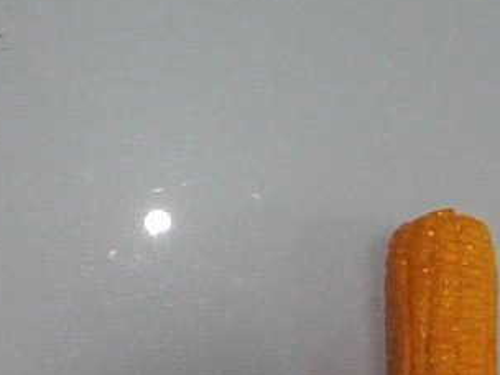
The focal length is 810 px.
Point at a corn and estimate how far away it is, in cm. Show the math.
Location: (441, 287)
Edge pixels: (387, 326), (497, 325)
Apparent size = sqrt((497 - 387)**2 + (326 - 325)**2) = 110 px
Physical size ~ 4.1 cm
Distance from the camera = focal length * physical size / apparent size = 810 * 4.1 / 110 = 30.2 cm
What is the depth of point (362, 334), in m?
0.34
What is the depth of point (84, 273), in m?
0.36
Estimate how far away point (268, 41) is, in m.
0.42
